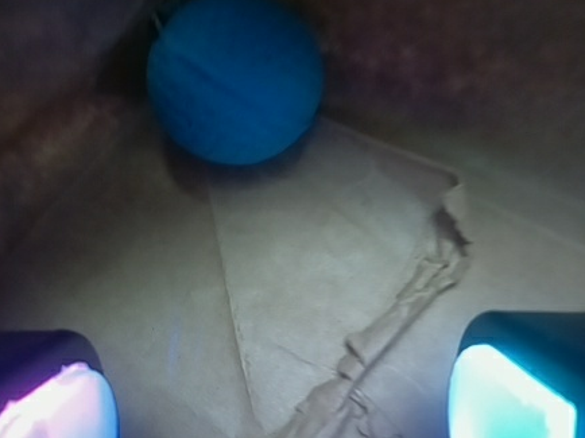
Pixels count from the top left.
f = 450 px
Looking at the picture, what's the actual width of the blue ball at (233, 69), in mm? 38 millimetres
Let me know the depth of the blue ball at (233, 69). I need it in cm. 9.2 centimetres
